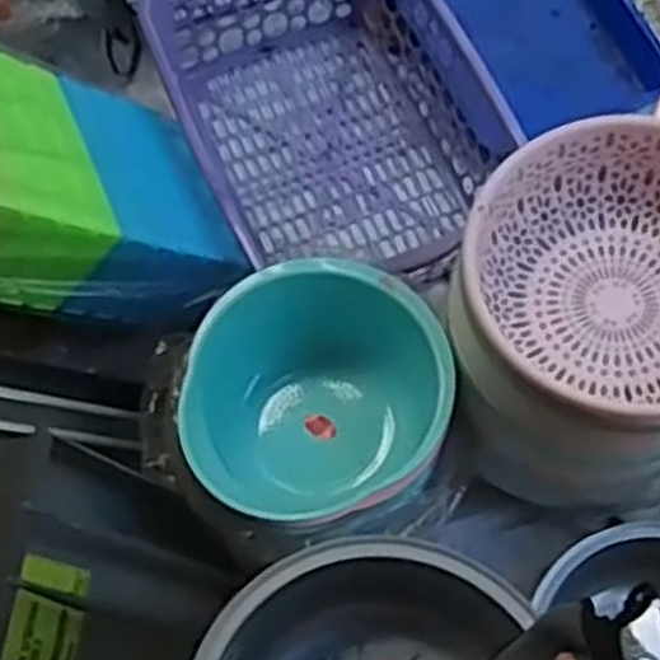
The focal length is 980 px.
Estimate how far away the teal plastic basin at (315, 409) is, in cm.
87.9
